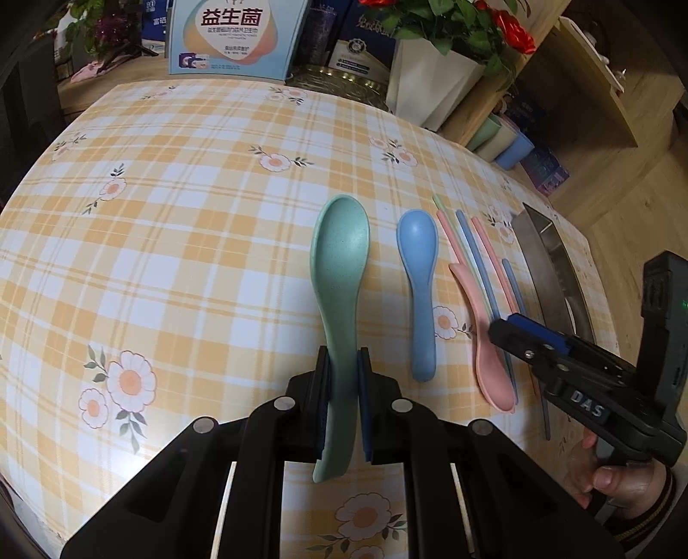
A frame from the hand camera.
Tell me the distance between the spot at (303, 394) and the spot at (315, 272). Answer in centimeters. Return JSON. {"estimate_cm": 6.5}
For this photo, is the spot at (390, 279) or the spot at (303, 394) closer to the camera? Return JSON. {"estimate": "spot at (303, 394)"}
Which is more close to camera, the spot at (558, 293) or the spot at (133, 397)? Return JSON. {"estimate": "spot at (133, 397)"}
